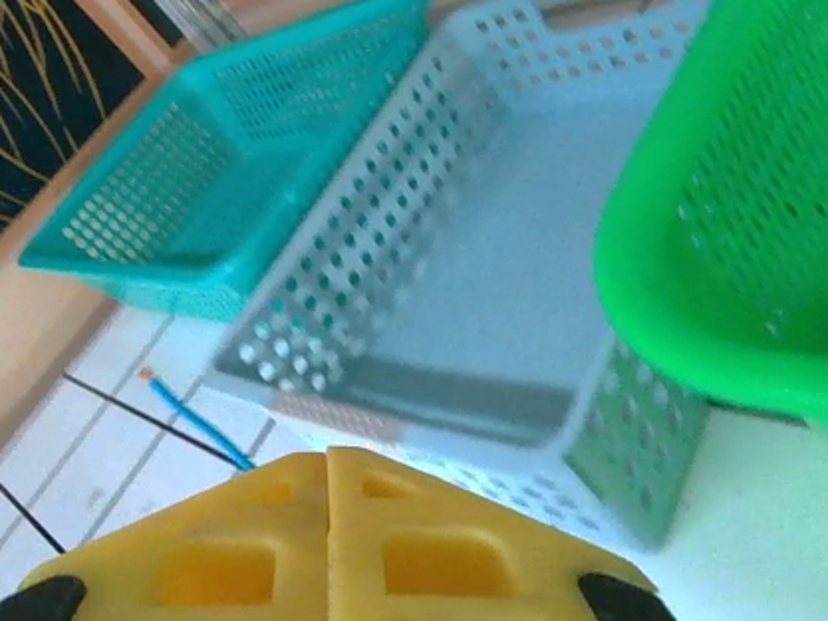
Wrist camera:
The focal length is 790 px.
whats the distance gripper tips -> the green basket at <769, 247>
=> That's about 261 mm.
